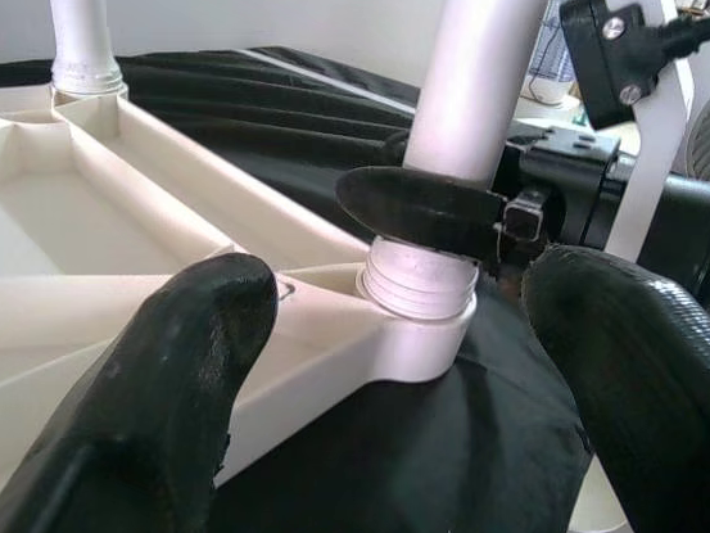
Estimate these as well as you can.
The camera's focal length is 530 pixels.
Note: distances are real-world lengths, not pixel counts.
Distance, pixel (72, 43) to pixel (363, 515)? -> 322 millimeters.
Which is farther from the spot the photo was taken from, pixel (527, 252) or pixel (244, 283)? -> Pixel (527, 252).
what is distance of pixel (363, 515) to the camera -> 194 millimeters.
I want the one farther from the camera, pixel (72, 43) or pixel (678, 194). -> Pixel (72, 43).
